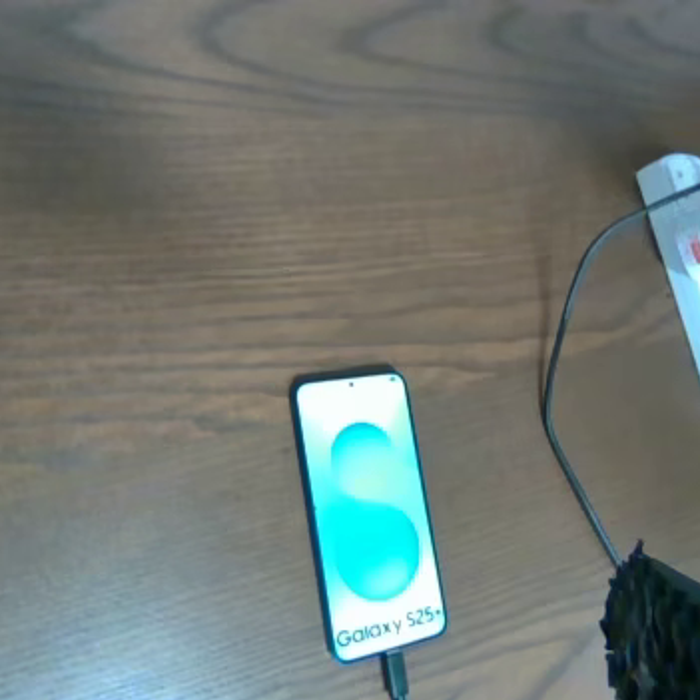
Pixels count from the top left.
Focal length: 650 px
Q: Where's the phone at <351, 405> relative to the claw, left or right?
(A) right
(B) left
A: (A) right
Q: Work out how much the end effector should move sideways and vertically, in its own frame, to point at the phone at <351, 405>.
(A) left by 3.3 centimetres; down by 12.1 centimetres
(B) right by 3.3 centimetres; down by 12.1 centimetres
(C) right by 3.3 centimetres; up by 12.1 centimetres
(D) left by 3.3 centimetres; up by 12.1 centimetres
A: (B) right by 3.3 centimetres; down by 12.1 centimetres
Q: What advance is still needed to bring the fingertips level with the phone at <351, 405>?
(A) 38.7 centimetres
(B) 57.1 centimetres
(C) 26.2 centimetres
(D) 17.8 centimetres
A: (C) 26.2 centimetres
